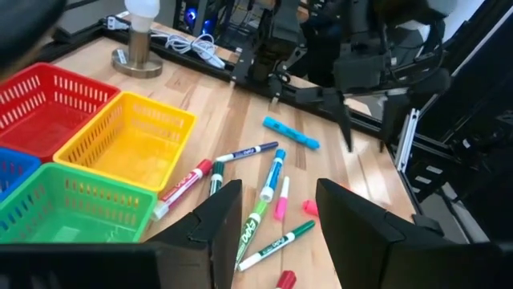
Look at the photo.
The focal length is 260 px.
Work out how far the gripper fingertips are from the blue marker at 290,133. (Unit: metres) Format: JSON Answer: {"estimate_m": 0.425}
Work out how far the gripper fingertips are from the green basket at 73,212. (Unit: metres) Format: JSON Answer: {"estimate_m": 0.277}
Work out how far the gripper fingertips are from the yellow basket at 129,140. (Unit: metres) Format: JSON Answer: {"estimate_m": 0.342}
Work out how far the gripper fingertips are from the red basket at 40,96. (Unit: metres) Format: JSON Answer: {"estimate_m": 0.419}
